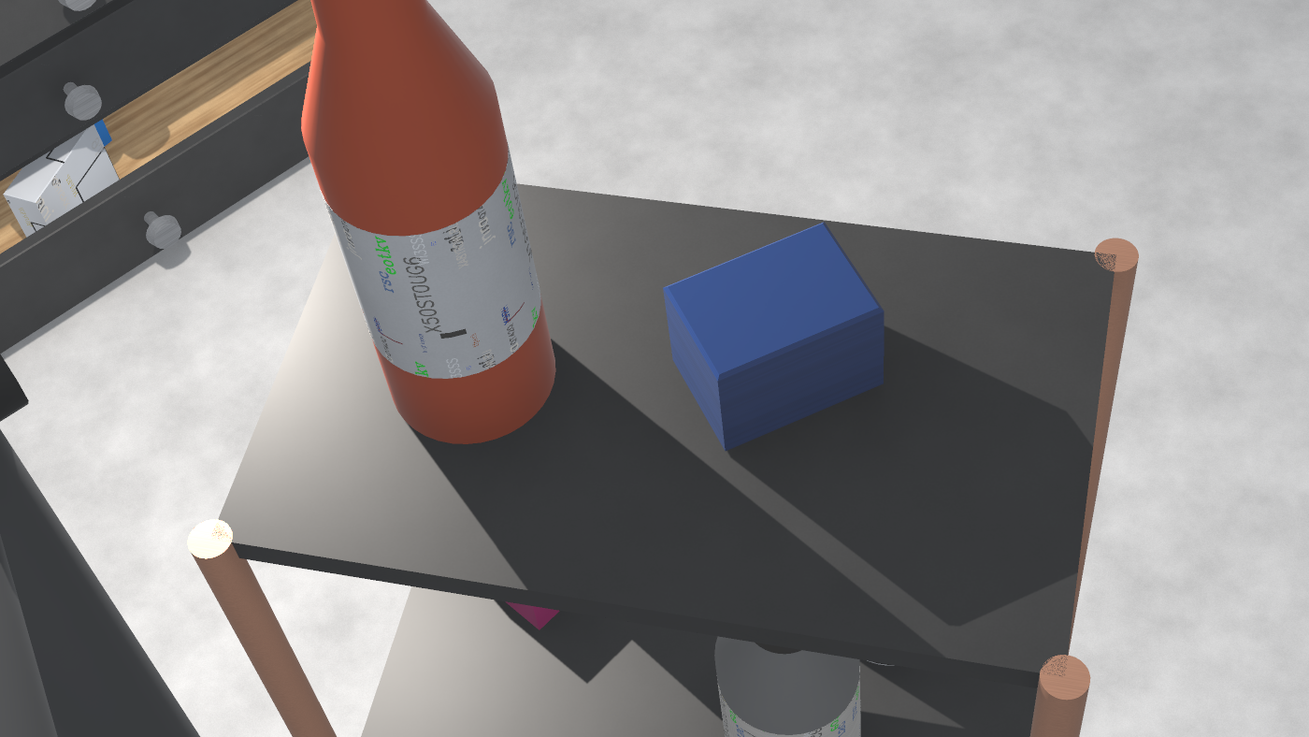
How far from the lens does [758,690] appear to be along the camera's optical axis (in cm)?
74.6

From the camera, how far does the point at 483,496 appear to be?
67.9cm

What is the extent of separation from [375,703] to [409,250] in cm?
32.9

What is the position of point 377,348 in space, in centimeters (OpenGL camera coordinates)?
(-9.4, 0.7, -67.0)

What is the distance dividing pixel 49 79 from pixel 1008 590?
1.070 metres

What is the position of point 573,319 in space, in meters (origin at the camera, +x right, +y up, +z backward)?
(-0.030, 0.018, -0.720)

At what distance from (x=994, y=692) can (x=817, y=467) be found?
225 mm

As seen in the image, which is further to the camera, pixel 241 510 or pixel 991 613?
pixel 241 510

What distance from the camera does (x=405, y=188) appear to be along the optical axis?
582mm

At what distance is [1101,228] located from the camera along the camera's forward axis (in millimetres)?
1543

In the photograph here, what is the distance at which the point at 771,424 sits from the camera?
679 mm

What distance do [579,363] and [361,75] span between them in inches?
7.01

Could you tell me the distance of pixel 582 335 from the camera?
716 millimetres

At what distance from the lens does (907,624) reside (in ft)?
2.087

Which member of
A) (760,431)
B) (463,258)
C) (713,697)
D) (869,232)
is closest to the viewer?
(463,258)

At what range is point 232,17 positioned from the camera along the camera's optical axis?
1.578m

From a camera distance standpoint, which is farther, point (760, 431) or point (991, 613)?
point (760, 431)

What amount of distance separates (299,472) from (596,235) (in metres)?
0.144

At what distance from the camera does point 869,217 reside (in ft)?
5.153

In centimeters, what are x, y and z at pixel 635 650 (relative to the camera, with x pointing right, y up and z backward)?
(-0.9, -12.5, -87.7)

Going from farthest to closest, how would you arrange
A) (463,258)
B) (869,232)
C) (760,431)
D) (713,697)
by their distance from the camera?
(713,697) > (869,232) > (760,431) > (463,258)

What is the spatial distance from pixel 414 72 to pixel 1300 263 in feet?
3.603
